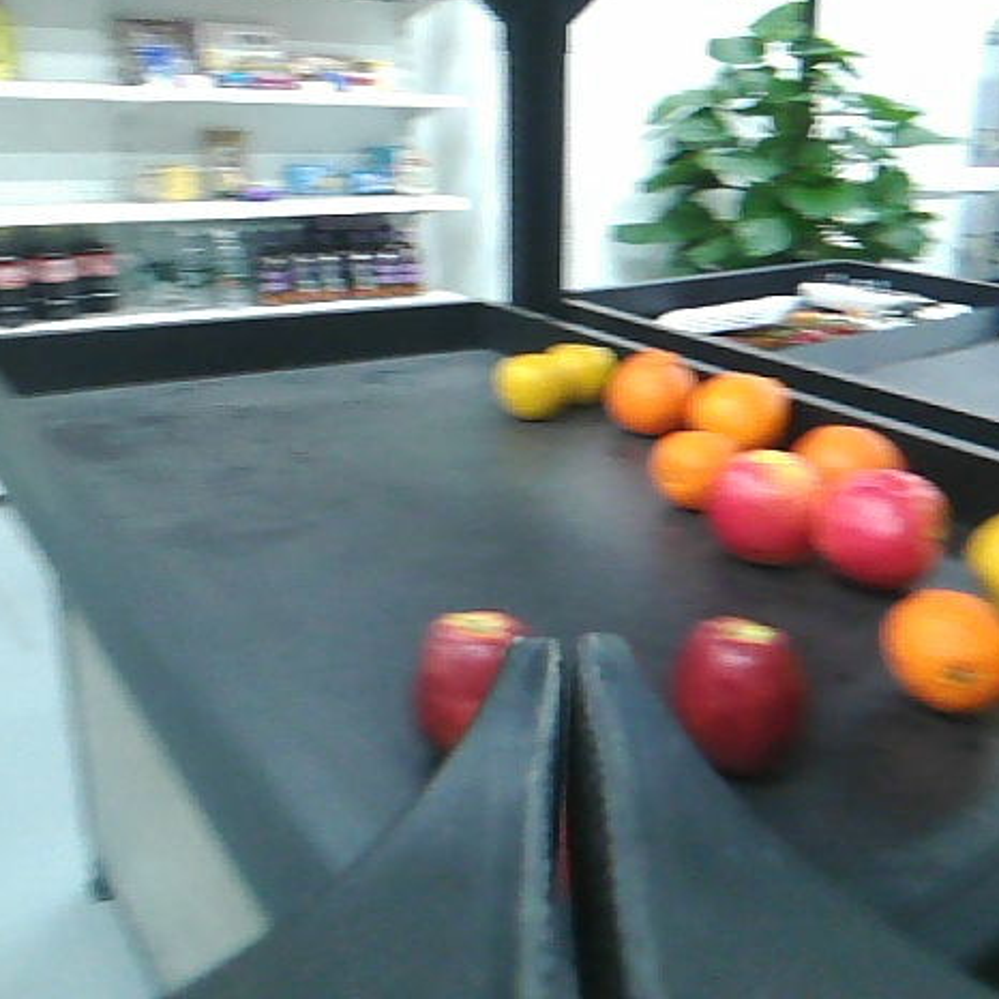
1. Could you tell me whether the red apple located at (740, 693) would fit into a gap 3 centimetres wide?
No.
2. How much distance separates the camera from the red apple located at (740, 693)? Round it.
Roughly 58 centimetres.
